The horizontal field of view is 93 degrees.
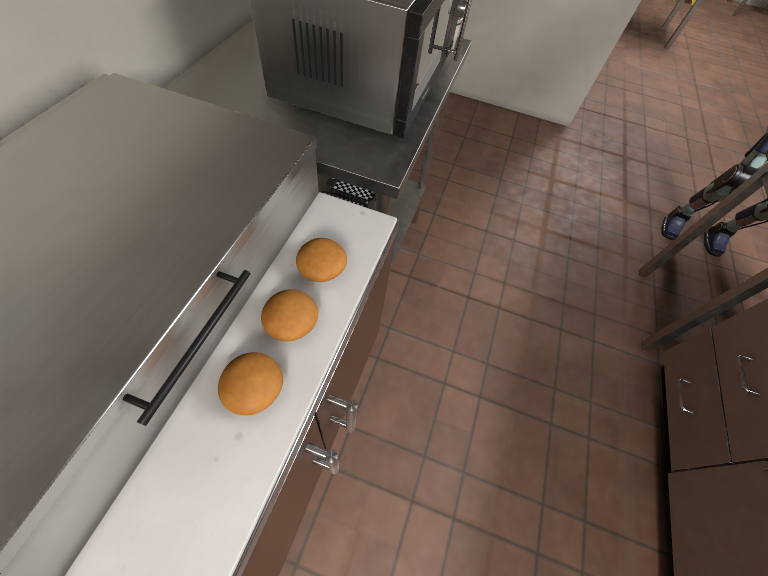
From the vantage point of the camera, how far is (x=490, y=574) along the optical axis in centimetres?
122.2

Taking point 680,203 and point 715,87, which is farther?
point 715,87

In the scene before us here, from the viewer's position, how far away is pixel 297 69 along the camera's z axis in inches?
34.59

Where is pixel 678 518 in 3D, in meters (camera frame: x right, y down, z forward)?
(0.989, 0.774, 1.233)

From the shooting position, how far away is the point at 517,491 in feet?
4.463

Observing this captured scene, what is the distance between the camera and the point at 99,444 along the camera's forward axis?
446mm

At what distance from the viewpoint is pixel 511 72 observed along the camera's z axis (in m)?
2.479

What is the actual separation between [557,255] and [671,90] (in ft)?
7.569

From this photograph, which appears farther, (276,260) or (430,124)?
(430,124)

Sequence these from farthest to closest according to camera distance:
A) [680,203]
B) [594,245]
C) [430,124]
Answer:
1. [680,203]
2. [594,245]
3. [430,124]

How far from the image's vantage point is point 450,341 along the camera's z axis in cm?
165.6

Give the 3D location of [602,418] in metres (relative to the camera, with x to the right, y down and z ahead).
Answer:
(0.913, 0.545, 1.534)

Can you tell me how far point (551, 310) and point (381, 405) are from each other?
3.140 feet

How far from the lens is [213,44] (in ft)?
3.603

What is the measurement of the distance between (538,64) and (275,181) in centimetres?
245.8

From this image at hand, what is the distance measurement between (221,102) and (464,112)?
2.060 m

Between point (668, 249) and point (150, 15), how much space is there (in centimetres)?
219.2

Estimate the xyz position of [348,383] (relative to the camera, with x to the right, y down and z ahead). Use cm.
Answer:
(-9.5, 25.5, 98.0)

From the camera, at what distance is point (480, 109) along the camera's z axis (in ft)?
8.661

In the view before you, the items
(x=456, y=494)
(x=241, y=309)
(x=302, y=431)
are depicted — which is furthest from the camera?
(x=456, y=494)

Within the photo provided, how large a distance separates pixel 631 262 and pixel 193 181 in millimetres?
2168

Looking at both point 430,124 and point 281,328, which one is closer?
point 281,328

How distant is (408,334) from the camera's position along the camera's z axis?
165.5 centimetres
